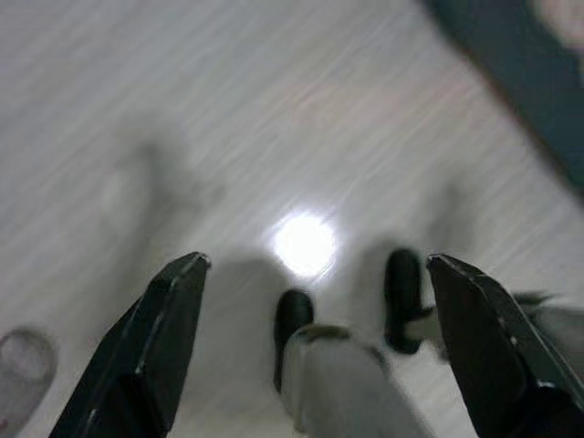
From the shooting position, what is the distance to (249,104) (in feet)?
2.089

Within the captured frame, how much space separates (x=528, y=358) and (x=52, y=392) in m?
0.758

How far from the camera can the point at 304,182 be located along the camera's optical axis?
644 millimetres

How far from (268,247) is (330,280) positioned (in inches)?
4.82

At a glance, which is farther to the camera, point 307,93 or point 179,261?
point 307,93

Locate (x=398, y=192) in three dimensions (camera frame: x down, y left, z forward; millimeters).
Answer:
(-44, -183, 657)

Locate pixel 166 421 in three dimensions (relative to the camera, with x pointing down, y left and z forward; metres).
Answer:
(0.042, 0.027, 0.077)

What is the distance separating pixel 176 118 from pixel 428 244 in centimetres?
49.1

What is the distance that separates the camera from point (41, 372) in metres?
0.585

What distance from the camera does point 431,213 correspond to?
66.4cm

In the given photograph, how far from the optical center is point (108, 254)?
625 mm

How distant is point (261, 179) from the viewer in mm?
638

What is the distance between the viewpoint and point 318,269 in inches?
25.46

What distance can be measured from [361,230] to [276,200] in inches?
6.19

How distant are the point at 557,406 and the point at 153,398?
73mm

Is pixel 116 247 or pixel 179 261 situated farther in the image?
pixel 116 247

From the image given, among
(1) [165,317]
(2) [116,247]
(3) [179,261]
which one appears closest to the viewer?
(1) [165,317]

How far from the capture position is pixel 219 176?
0.634 metres

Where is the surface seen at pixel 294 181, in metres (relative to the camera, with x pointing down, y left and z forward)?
(-0.063, 0.001, 0.642)

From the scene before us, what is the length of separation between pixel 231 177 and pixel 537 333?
23.24 inches

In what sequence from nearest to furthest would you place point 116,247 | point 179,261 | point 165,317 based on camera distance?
point 165,317, point 179,261, point 116,247

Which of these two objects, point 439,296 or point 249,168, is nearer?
point 439,296

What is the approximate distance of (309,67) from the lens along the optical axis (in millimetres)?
645
